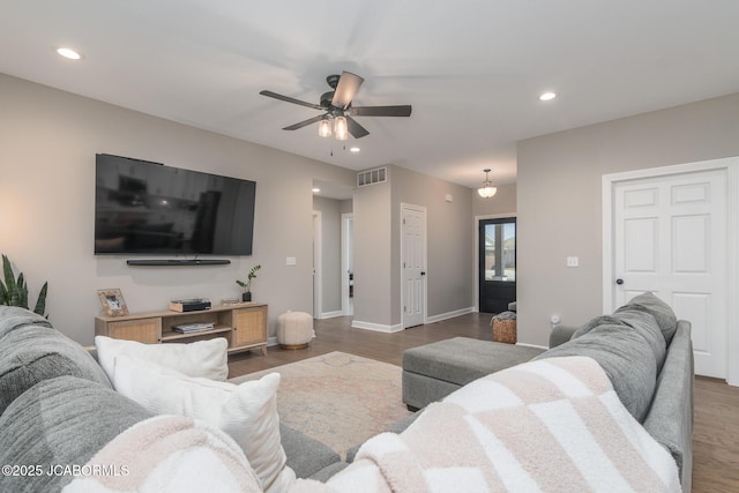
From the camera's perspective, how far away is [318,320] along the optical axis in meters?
6.56

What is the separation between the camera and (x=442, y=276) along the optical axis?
21.9ft

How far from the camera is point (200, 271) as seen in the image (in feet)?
13.2

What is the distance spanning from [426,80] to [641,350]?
255 centimetres

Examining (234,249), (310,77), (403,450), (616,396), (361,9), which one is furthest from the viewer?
(234,249)

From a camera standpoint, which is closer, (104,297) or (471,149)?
(104,297)

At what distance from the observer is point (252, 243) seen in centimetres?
439

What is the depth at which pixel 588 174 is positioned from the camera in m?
3.94

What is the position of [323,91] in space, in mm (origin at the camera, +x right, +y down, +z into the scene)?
(-405, -1373, 3146)

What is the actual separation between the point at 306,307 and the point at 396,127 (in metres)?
2.72

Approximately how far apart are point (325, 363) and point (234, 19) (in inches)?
123

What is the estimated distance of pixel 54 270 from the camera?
3078 mm

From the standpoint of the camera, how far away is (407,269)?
230 inches

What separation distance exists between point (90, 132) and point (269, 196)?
1.90m

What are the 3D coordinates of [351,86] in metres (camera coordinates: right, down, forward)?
(-0.13, -1.13, 2.49)

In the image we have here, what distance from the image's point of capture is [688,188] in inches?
136

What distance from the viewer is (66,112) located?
10.4ft

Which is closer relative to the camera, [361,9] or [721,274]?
[361,9]

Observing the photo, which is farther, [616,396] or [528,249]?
[528,249]

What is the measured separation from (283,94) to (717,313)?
448cm

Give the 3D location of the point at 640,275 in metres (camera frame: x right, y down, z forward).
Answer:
(2.80, 0.30, 3.67)

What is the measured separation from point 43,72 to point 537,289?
5.20 m

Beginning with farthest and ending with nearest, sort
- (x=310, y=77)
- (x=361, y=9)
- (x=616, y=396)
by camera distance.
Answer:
(x=310, y=77)
(x=361, y=9)
(x=616, y=396)
